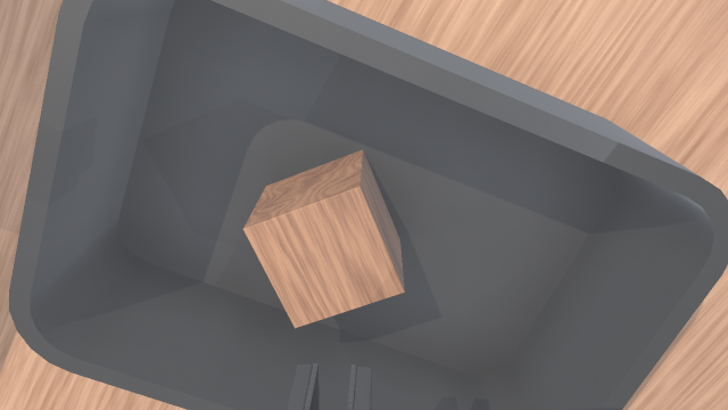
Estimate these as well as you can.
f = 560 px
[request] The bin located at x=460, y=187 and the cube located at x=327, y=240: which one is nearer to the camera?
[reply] cube
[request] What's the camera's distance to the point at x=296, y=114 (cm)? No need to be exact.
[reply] 25
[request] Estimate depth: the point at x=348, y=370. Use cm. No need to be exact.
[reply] 27
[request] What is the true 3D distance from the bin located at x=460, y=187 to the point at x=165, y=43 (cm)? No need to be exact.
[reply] 15
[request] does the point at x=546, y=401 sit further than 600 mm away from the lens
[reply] No.
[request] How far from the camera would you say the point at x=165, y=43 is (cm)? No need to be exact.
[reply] 24
